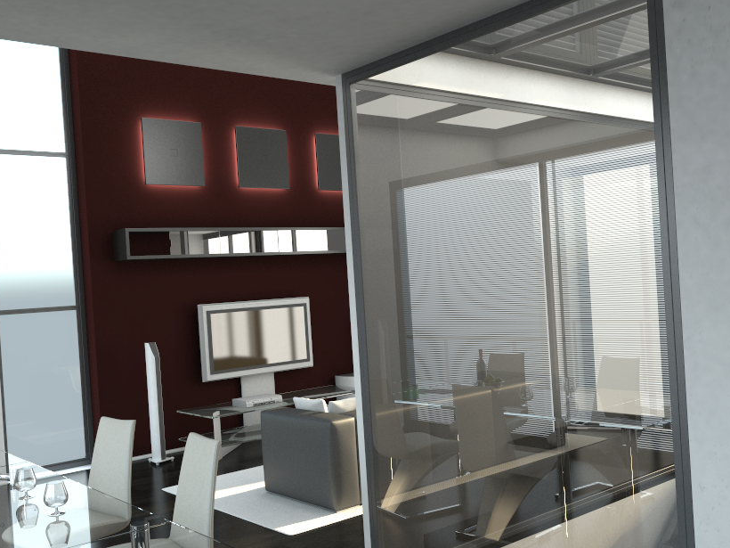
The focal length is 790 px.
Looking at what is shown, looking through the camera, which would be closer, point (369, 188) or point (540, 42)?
point (540, 42)

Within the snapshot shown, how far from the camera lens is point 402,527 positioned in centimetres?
391

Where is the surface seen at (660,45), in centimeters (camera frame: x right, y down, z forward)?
(103, -79, 281)

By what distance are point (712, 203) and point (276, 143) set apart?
6797 millimetres

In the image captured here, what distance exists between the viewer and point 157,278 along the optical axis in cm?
801

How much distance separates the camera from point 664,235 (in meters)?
2.83

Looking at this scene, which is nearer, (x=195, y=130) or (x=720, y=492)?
(x=720, y=492)

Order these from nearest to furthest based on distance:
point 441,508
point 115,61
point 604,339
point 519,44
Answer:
point 604,339 → point 519,44 → point 441,508 → point 115,61

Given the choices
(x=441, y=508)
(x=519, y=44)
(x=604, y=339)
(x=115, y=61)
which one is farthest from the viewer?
(x=115, y=61)

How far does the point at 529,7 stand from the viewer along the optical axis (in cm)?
322

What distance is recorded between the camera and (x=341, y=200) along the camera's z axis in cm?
967

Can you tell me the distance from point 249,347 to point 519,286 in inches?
218

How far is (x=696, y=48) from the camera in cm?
272

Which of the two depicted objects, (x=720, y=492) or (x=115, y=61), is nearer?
(x=720, y=492)

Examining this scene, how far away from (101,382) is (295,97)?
3.96 meters

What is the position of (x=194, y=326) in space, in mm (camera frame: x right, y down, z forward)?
(-1800, 555, 8265)

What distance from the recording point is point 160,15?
10.1 feet

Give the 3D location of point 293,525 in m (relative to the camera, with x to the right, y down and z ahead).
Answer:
(-0.48, 1.70, 5.29)

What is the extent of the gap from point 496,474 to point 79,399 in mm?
5390

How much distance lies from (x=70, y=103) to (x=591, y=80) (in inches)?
240

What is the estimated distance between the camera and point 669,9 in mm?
2784

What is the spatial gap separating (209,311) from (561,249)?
5.57 m

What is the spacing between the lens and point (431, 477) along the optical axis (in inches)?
148
